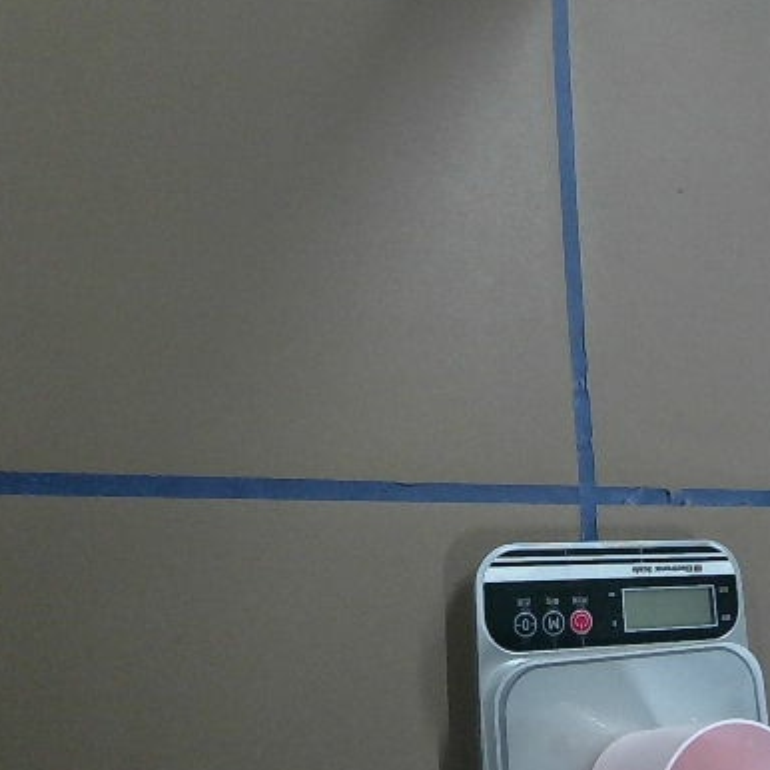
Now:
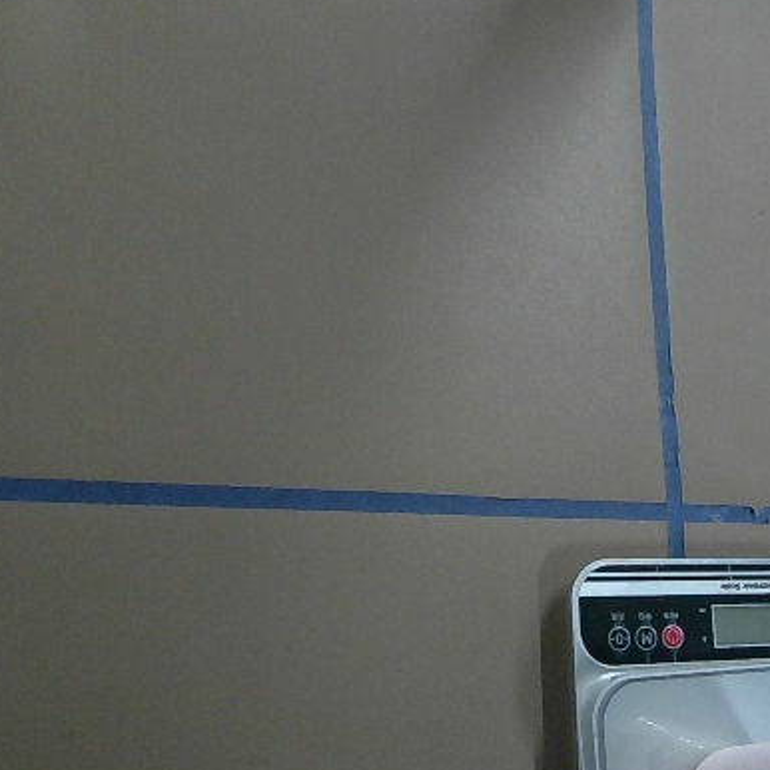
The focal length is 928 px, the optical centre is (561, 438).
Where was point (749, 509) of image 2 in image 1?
[664, 491]
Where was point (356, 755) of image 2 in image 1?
[249, 748]
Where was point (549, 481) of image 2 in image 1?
[455, 465]
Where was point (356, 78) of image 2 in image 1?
[251, 51]
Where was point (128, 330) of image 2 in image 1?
[5, 312]
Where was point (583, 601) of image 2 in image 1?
[488, 587]
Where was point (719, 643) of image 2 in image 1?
[629, 627]
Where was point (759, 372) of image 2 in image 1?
[675, 352]
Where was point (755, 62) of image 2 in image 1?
[673, 37]
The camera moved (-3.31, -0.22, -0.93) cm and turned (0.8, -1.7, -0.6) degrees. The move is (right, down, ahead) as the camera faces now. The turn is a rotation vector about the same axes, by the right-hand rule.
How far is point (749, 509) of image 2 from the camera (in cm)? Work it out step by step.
Same point in image 1: (664, 491)
Lens distortion: small
With the camera's turn undone = (664, 491) rotated by (-0.8, 1.7, 0.6) degrees = (691, 505)
Shift in x = 691 − 749 = -58 px
Pixels from centre = 691 − 561 = 130 px
Depth = (focal length × move right − pixels from centre × move ahead) / shift = (928 × (-3.31) − 130 × (-0.93)) / (-58) = (-3071.68 − (-120.9)) / (-58) = -2950.78 / (-58) = 50.9 cm
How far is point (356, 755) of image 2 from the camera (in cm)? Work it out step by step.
Same point in image 1: (249, 748)
Lens distortion: small
With the camera's turn undone = (249, 748) rotated by (-0.8, 1.7, 0.6) degrees = (275, 756)
Shift in x = 275 − 356 = -81 px
Pixels from centre = 275 − 561 = -286 px
Depth = (focal length × move right − pixels from centre × move ahead) / shift = (928 × (-3.31) − (-286) × (-0.93)) / (-81) = (-3071.68 − 265.98) / (-81) = -3337.66 / (-81) = 41.2 cm
